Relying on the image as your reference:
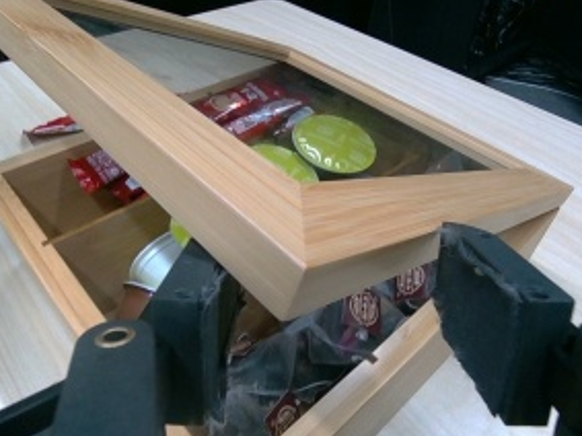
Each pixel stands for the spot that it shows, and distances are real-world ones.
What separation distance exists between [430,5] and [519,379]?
182.0cm

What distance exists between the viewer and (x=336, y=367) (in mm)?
191

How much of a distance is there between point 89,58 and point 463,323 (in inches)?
5.15

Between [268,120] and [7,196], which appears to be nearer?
[7,196]

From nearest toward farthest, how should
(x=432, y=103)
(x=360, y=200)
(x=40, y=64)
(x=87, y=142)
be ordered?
(x=360, y=200), (x=40, y=64), (x=87, y=142), (x=432, y=103)

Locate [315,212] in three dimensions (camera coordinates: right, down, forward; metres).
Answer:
(0.005, -0.001, 0.090)

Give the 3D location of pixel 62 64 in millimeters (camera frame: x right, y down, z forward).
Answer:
(-61, -41, 122)

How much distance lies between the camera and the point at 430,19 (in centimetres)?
166.0

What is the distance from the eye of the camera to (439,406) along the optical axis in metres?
0.23

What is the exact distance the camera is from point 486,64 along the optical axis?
1.81 m

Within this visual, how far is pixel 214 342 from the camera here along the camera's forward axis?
2.94 inches

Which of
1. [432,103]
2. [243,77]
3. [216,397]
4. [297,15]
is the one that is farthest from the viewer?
[297,15]

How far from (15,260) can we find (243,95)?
0.18 meters

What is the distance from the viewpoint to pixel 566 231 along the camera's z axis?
1.104ft

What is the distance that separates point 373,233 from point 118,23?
0.22m

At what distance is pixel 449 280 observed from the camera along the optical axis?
8.9cm

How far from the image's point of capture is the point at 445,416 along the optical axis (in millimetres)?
228

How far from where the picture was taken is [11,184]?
24.9cm

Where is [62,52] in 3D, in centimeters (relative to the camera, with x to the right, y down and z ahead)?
(-6.8, -5.0, 13.5)

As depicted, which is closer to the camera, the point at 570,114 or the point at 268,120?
the point at 268,120

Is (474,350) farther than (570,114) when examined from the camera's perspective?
No

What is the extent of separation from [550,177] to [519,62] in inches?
85.80

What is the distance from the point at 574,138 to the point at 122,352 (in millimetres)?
493
